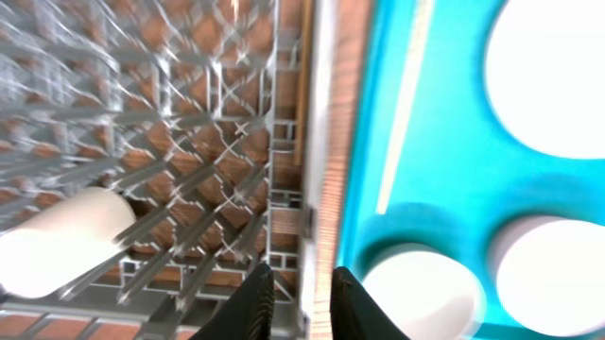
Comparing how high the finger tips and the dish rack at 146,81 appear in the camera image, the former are lower.
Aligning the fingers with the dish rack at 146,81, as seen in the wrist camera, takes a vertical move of 0.018 m up.
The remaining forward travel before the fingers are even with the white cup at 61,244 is 0.126 m.
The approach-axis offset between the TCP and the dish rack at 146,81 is 0.244 m.
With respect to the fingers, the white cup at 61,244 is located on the left.
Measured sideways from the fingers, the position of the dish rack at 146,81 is 0.158 m left.
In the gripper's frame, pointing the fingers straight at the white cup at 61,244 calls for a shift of 0.198 m left and 0.092 m down.
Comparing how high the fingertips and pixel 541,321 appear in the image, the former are higher.
